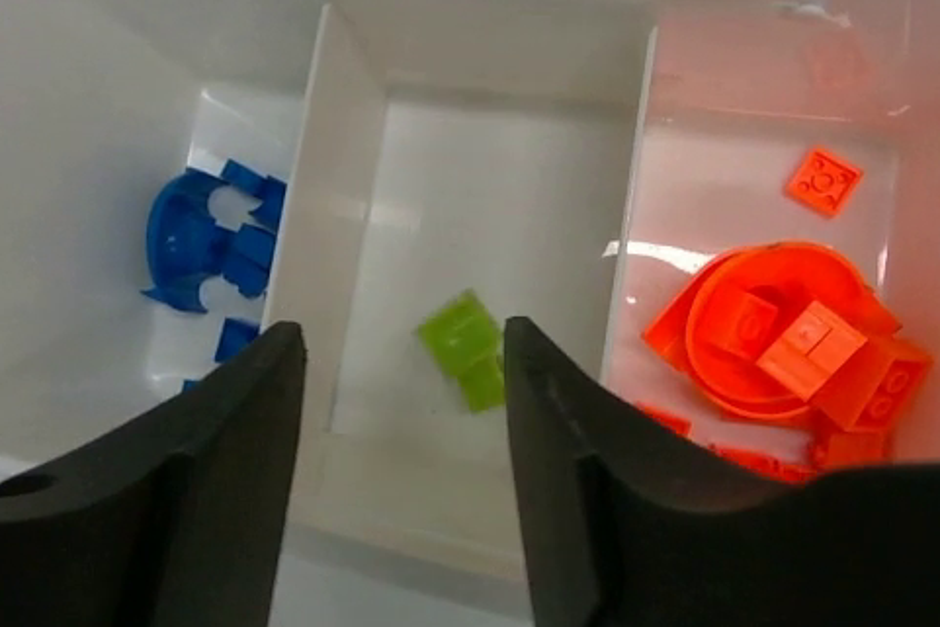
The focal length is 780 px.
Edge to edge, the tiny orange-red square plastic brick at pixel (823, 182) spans 16 millimeters.
